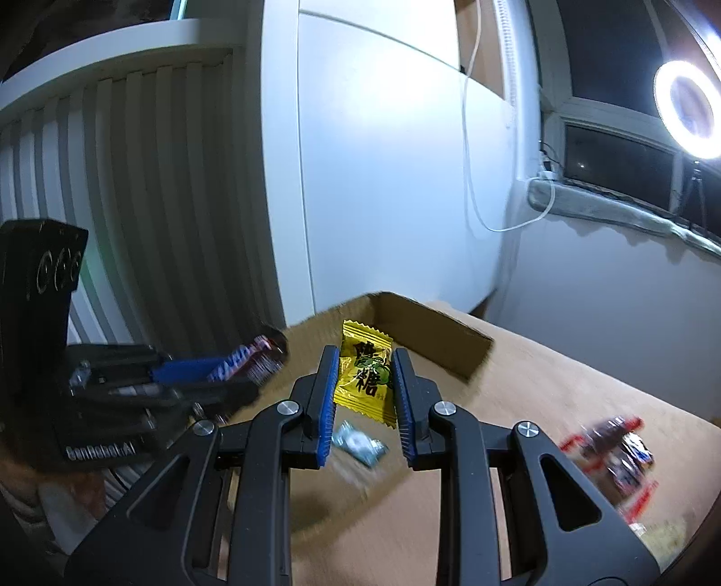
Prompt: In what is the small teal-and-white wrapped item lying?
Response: In the cardboard box.

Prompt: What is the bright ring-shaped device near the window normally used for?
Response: It is normally used to provide even lighting for photography or video.

Prompt: As seen in the photo, which lies farther from the camera: the yellow candy packet @ 364,371 or the small teal-and-white sweet @ 358,444?
Response: The small teal-and-white sweet.

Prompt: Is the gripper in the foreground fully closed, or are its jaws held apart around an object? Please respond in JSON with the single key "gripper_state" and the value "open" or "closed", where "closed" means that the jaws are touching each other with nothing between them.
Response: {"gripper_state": "open"}

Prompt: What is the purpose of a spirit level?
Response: A spirit level is used to check whether a surface is perfectly horizontal or vertical.

Prompt: Where along the depth axis is the spot at 371,487, counting from the camera?
Response: 17.8 centimetres.

